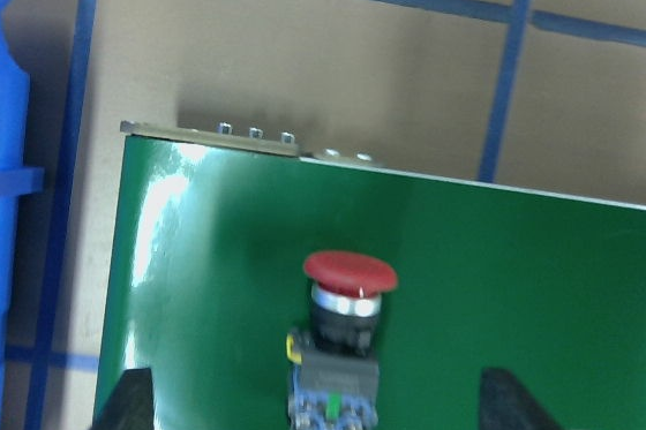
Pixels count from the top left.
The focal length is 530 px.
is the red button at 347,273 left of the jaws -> No
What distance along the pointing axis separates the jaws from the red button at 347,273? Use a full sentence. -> Ignoring sideways offset, the red button at 347,273 is ahead of the fingertips along the approach axis by 7.4 cm.
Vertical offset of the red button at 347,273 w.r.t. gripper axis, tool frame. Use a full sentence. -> The vertical component of the red button at 347,273's offset from the gripper axis, in the wrist image, is 1.1 cm up.
